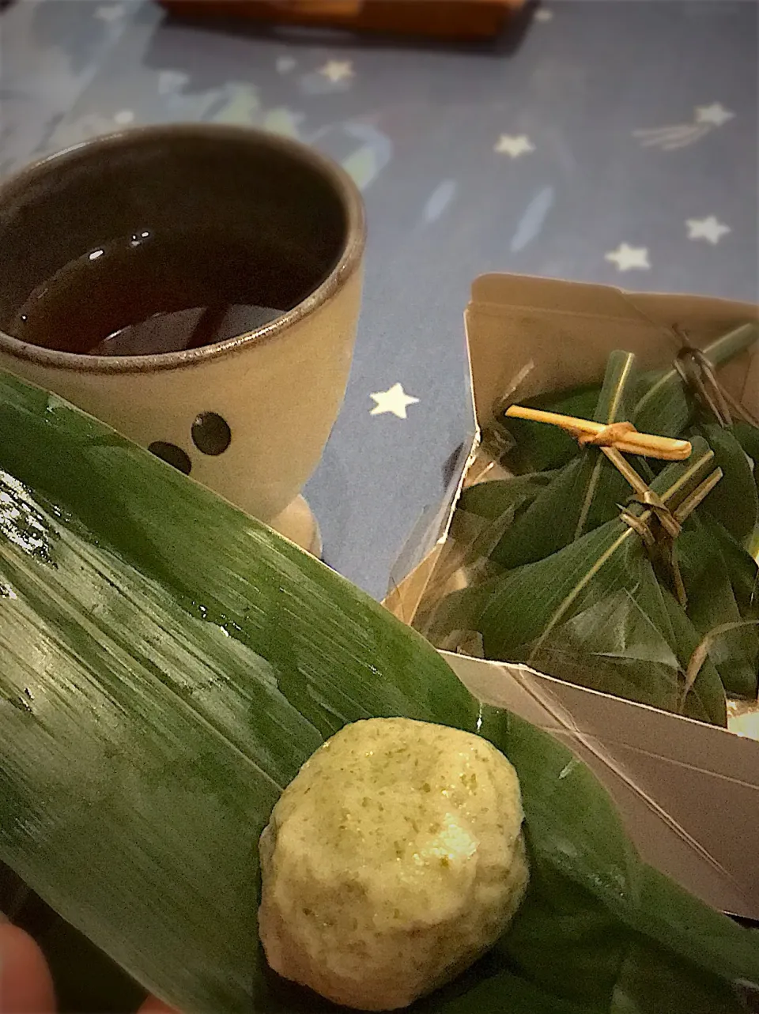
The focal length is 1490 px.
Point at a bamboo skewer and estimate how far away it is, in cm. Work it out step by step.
Position in the image: (620, 443)
Endpoints: (507, 408), (689, 455)
Apparent size = sqrt((689 - 507)**2 + (455 - 408)**2) = 188 px
Real size ~ 4.6 cm
Depth = focal length * real size / apparent size = 1490 * 4.6 / 188 = 36.5 cm
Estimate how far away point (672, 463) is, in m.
0.365
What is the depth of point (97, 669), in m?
0.329
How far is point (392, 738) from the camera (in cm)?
31.3
